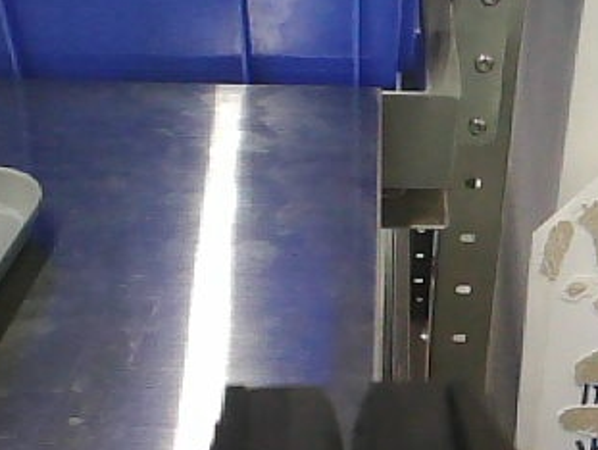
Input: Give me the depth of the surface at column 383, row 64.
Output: approx. 551 millimetres
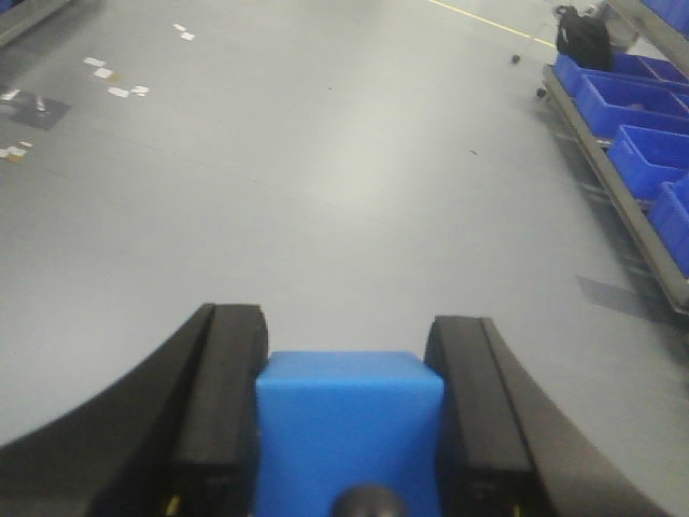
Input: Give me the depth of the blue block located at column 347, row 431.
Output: approx. 101 millimetres
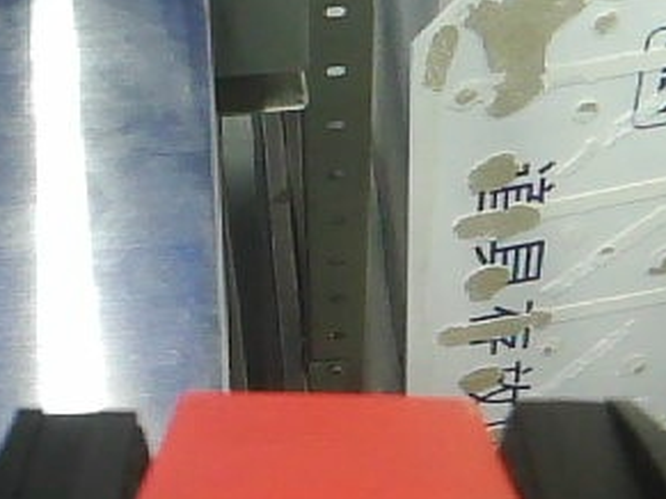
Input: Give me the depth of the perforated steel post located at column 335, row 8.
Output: approx. 696 millimetres
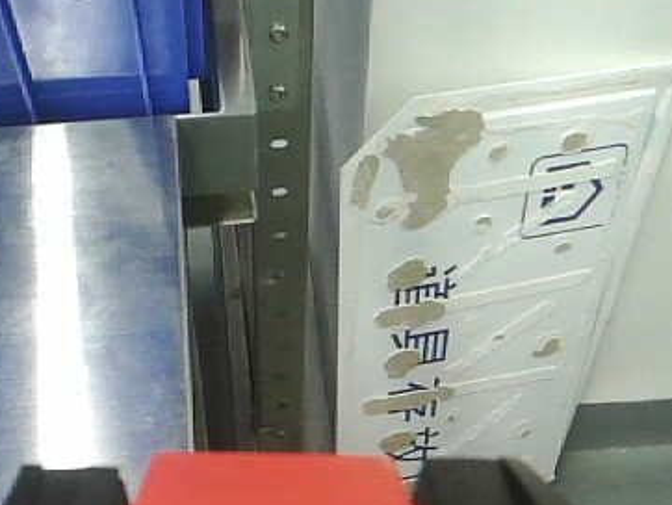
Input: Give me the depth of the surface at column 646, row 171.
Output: approx. 900 millimetres
